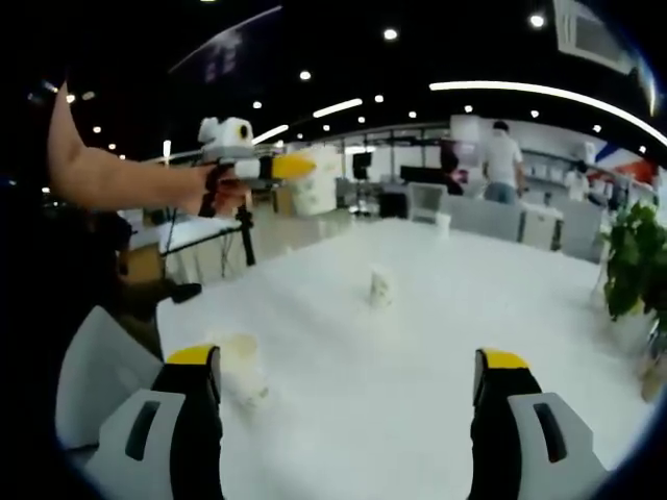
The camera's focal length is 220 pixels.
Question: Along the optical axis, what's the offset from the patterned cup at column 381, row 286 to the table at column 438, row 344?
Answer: About -9.5 centimetres.

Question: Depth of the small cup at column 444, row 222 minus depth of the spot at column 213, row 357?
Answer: About 81.4 centimetres.

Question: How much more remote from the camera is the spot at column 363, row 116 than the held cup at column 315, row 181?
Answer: About 493.4 centimetres.

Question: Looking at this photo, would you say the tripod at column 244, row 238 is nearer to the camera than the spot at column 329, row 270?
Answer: No.

